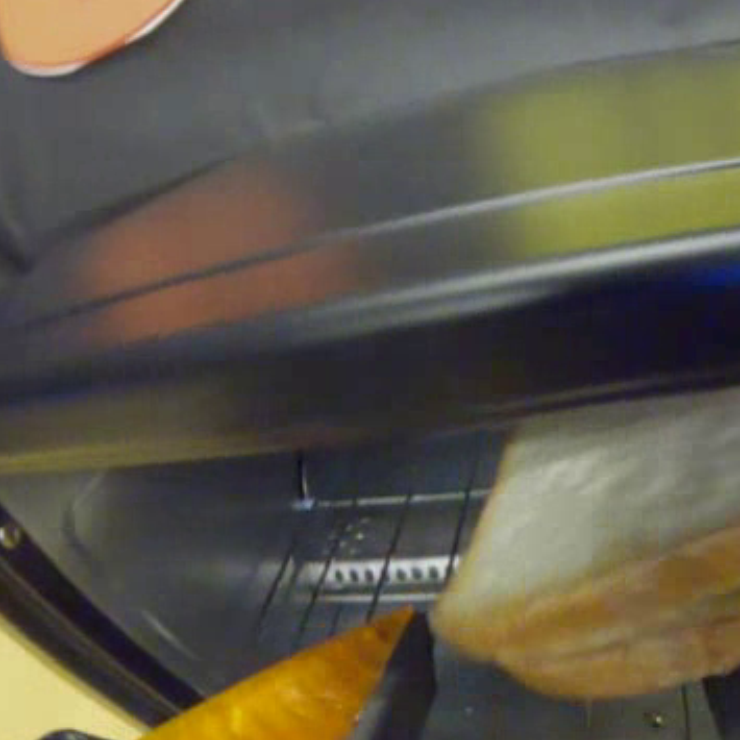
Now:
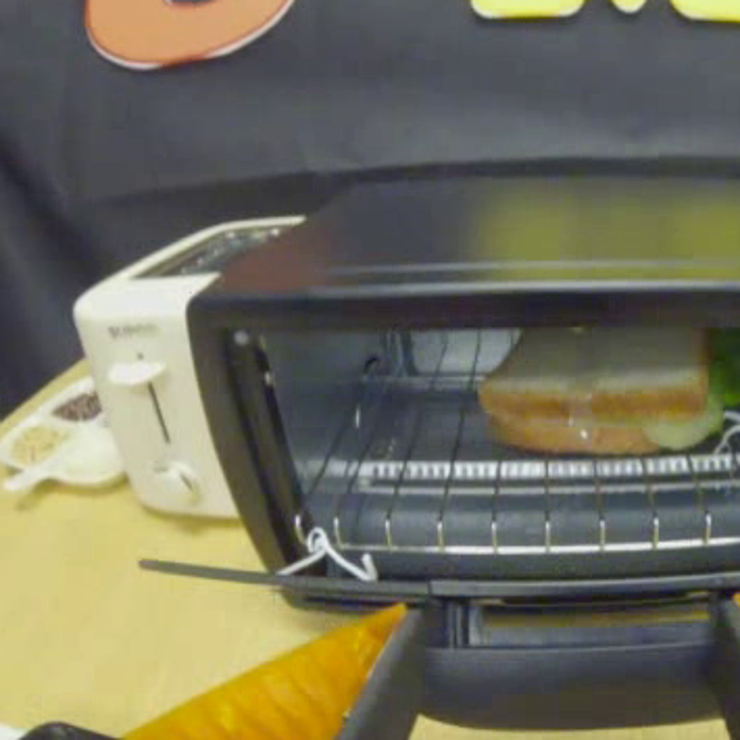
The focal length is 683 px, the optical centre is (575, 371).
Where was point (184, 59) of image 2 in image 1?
[108, 49]
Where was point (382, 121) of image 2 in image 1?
[348, 66]
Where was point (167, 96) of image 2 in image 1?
[100, 95]
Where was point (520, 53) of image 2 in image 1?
out of view
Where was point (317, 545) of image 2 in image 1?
out of view
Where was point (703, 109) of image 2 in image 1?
out of view
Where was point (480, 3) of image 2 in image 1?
out of view
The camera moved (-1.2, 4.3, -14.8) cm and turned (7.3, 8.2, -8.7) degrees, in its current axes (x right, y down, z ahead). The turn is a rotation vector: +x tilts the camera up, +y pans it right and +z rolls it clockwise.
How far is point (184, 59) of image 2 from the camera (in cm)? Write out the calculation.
In image 1: (108, 49)
Lens distortion: too large to triangulate
Estimated depth ≈ 55.6 cm
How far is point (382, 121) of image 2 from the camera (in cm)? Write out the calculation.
In image 1: (348, 66)
Lens distortion: too large to triangulate
Estimated depth ≈ 60.0 cm
